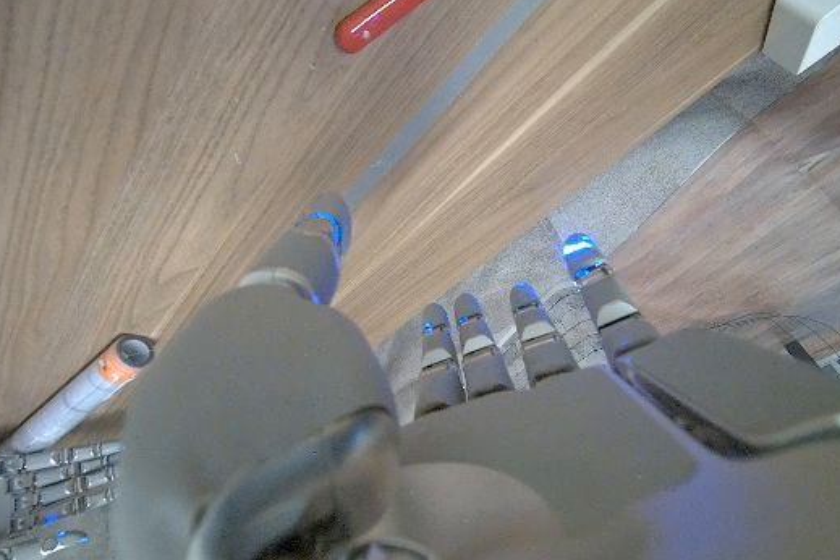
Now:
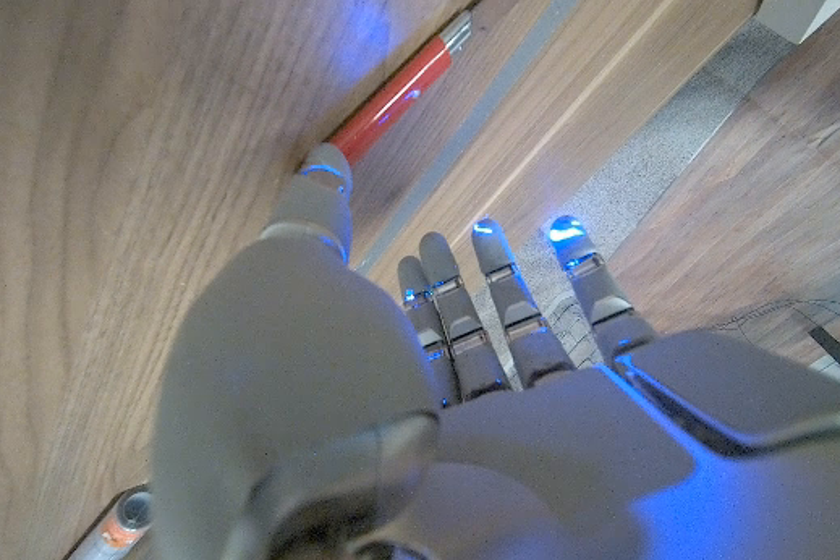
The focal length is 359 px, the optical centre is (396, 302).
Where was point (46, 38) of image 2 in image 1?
out of view
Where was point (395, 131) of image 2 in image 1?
[421, 24]
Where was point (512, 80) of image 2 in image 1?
[523, 15]
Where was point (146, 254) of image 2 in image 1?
[218, 53]
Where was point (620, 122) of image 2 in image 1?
[628, 117]
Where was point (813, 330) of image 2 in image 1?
[788, 344]
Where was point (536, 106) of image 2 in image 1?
[545, 55]
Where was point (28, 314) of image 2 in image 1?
[128, 67]
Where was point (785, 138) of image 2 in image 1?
[779, 160]
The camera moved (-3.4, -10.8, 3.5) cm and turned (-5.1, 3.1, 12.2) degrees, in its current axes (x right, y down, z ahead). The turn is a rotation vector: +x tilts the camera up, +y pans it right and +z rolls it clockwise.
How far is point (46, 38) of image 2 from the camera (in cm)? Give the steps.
Same point in image 1: out of view, so can't triangulate
Estimated depth ≈ 9.3 cm
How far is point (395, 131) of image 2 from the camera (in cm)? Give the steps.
Same point in image 1: (421, 24)
Lens distortion: small, but non-square pixels can throw off triangulation
Estimated depth ≈ 18.8 cm
